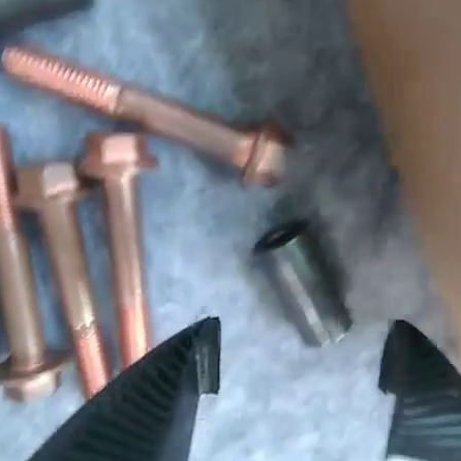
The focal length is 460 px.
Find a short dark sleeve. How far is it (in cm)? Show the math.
Position in the image: (303, 280)
Edge pixels: (276, 225), (336, 340)
Span in the image = √((336 - 276)² + (340 - 225)²) = 130 px
Physical span ≈ 4.2 cm
Depth = focal length · physical span / span in the image = 460 · 4.2 / 130 = 14.9 cm
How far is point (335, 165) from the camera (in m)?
0.141
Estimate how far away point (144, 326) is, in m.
0.140
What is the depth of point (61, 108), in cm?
12.4
